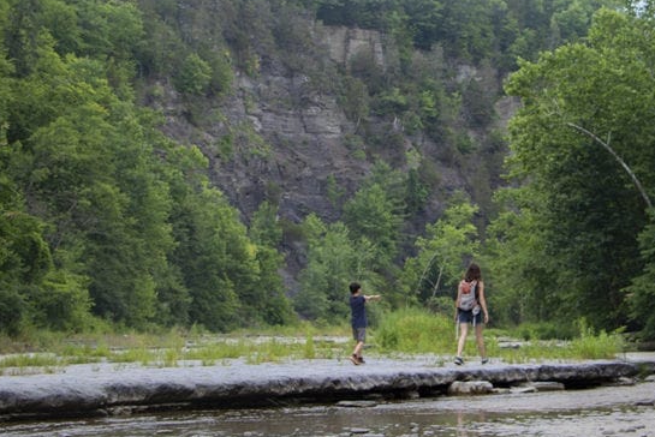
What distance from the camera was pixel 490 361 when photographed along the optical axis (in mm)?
18688

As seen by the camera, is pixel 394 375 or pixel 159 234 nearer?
pixel 394 375

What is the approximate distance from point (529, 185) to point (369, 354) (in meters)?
27.1

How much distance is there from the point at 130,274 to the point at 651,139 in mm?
38845

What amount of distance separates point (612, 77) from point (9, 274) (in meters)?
25.0

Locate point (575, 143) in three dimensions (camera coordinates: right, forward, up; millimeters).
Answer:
(9766, 41430, 2958)

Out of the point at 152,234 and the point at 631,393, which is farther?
the point at 152,234

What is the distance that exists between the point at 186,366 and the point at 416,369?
3744mm

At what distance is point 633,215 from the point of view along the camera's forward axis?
41571mm

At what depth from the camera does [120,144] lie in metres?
72.0

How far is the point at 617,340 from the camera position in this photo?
23.2 m

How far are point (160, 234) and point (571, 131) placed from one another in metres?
41.0

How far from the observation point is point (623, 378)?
18.0 metres

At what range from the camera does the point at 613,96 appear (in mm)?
41714

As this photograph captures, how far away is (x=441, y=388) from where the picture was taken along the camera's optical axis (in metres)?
15.5

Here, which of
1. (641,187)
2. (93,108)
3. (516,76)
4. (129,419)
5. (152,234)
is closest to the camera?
(129,419)

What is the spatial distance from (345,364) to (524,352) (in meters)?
5.71

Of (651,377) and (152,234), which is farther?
(152,234)

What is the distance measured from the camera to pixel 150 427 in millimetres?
10924

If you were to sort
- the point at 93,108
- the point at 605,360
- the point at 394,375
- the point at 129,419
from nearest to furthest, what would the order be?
the point at 129,419, the point at 394,375, the point at 605,360, the point at 93,108

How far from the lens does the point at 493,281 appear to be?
174 ft

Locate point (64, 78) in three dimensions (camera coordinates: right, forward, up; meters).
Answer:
(-15.12, 63.01, 8.11)

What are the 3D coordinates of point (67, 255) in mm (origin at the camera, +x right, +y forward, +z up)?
(-13762, 58546, -1923)
